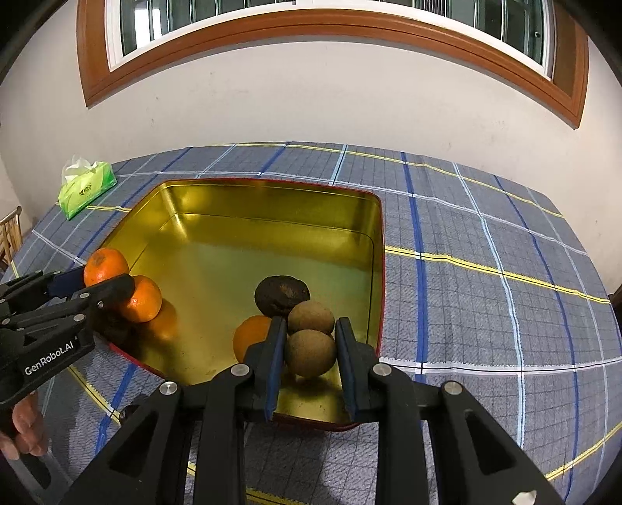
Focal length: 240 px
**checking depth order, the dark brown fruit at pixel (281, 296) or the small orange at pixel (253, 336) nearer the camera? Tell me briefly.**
The small orange is the nearer one.

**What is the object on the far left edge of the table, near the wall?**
It is a green and white plastic packet that looks like a pack of tissues.

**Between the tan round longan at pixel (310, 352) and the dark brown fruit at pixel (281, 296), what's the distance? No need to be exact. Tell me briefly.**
About 6 centimeters apart.

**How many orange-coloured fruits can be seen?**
Three

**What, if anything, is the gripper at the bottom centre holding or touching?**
Nothing clearly held; a round brown fruit is between its open jaws

